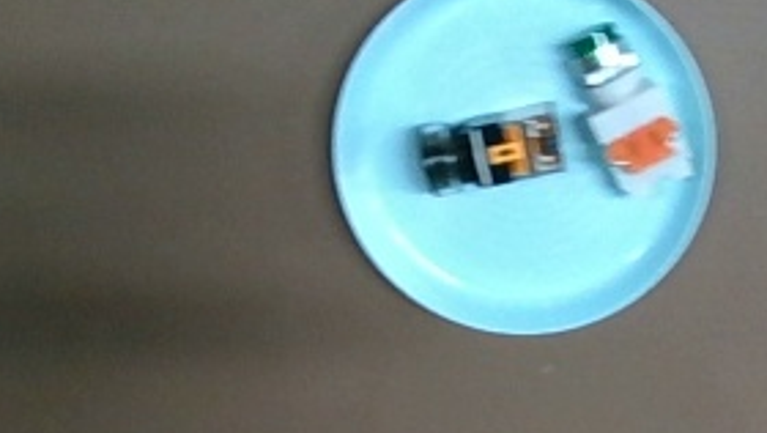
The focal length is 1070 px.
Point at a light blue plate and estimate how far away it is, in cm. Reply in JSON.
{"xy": [560, 250], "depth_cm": 55.0}
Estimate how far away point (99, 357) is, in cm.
57.1
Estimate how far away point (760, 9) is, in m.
0.509
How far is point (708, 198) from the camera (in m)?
0.536
